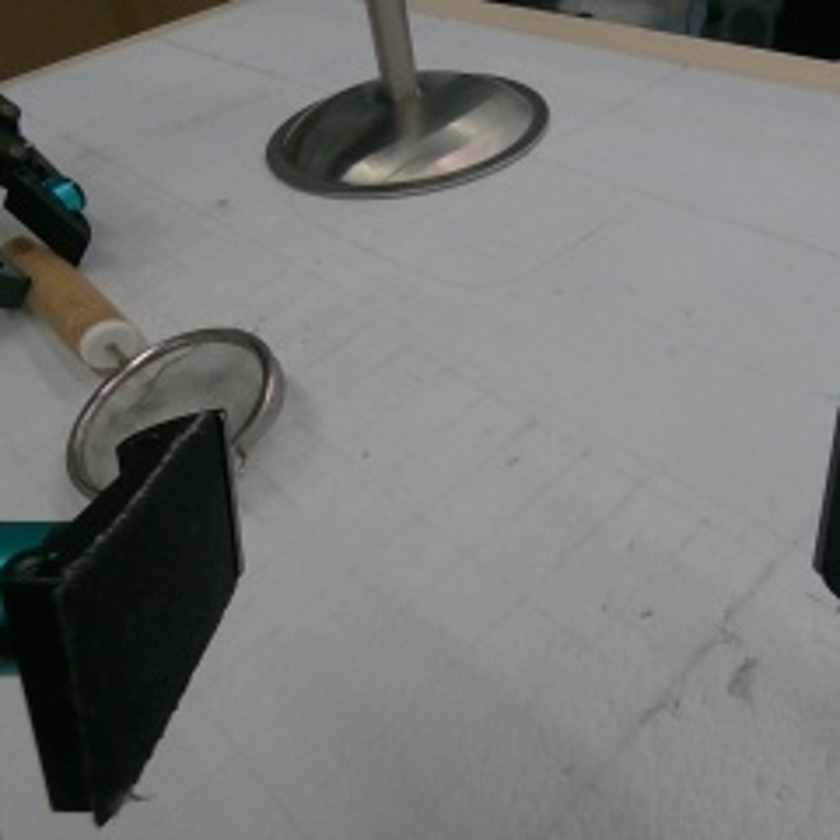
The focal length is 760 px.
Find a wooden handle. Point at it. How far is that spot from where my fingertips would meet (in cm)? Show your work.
Where the fingertips would meet: at (507, 463), depth ≈ 11.2 cm
Wooden handle: at (99, 334), depth ≈ 26.7 cm
Ahead = object depth - fingertip depth = 26.7 - 11.2 = 15.5 cm
Right of the fingertips ≈ -13.1 cm
Down from the fingertips ≈ -3.6 cm
Straight-line distance = √(ahead² + right² + down²) = √(15.5² + (-13.1)² + (-3.6)²) = 20.6 cm
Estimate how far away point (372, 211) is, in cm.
33.9
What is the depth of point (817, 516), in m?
0.19
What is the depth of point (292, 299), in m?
0.30
